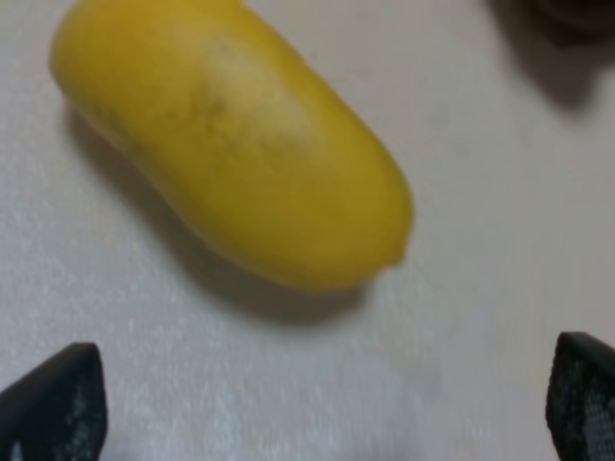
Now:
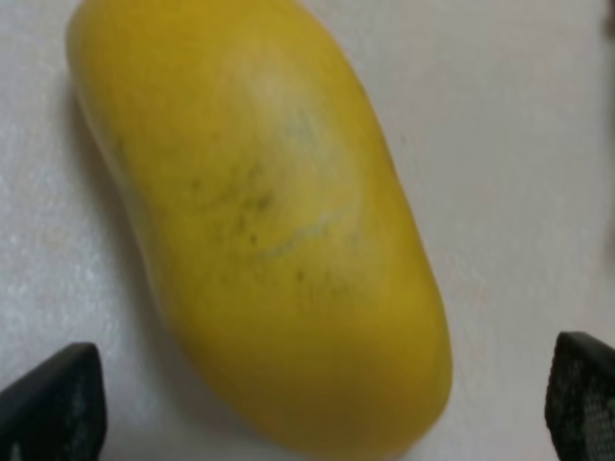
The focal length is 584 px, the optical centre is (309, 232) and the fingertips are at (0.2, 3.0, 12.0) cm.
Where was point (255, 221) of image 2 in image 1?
[218, 122]
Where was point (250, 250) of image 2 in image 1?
[224, 142]
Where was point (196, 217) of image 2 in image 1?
[181, 137]
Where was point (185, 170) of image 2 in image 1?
[160, 108]
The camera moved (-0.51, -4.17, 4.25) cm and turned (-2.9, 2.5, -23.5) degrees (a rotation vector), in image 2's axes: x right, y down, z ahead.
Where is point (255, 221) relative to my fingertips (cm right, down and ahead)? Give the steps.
In image 1: (218, 122)
Lens distortion: small
With the camera's turn undone = (218, 122) rotated by (2.9, -2.5, 23.5) degrees = (250, 58)
Disparity in y = 58 − 221 = -163 px
Pixels from centre = 58 − 232 = -174 px
Depth = (focal length × move down − pixels from centre × move ahead) / disparity = (584 × (-4.17) − (-174) × 4.25) / (-163) = (-2435.28 − (-739.5)) / (-163) = -1695.78 / (-163) = 10.4 cm
Right of the camera = (x − centre x) × depth / focal length = (255 − 309) × 10.4 / 584 = -1.0 cm
Down from the camera = (y − centre y) × depth / focal length = (221 − 232) × 10.4 / 584 = -0.2 cm
Offset = (right, down, depth) − fingertips = (-1.0, -0.2, 10.4) − (0.2, 3.0, 12.0) = (-1.2, -3.2, -1.6) cm
Between the fingers? no
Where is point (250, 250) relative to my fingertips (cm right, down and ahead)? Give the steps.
In image 1: (224, 142)
Lens distortion: small
With the camera's turn undone = (224, 142) rotated by (2.9, -2.5, 23.5) degrees = (247, 79)
Disparity in y = 79 − 250 = -171 px
Pixels from centre = 79 − 232 = -153 px
Depth = (focal length × move down − pixels from centre × move ahead) / disparity = (584 × (-4.17) − (-153) × 4.25) / (-171) = (-2435.28 − (-650.25)) / (-171) = -1785.03 / (-171) = 10.4 cm
Right of the camera = (x − centre x) × depth / focal length = (250 − 309) × 10.4 / 584 = -1.1 cm
Down from the camera = (y − centre y) × depth / focal length = (250 − 232) × 10.4 / 584 = 0.3 cm
Offset = (right, down, depth) − fingertips = (-1.1, 0.3, 10.4) − (0.2, 3.0, 12.0) = (-1.3, -2.7, -1.6) cm
Between the fingers? no
